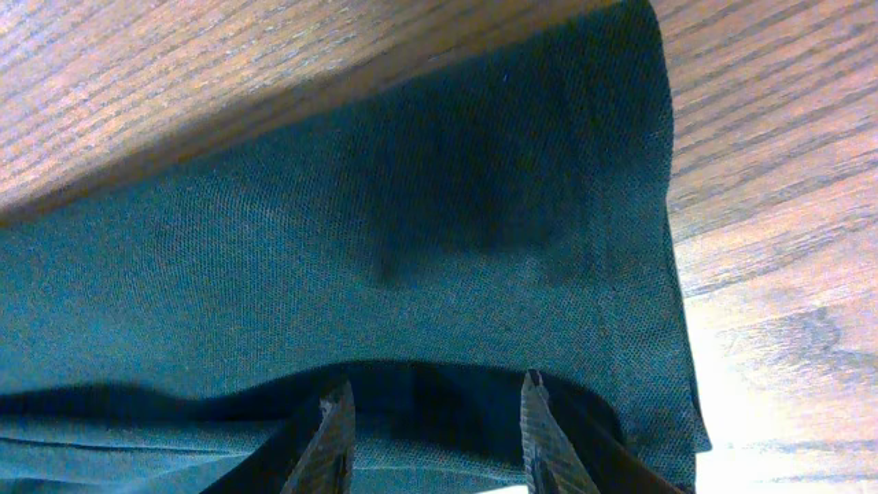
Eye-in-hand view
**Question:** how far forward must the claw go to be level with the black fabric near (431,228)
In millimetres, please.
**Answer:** 40 millimetres

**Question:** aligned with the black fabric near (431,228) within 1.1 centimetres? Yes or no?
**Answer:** no

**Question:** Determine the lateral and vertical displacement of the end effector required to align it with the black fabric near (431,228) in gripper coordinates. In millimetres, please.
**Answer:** left: 1 millimetre, up: 25 millimetres

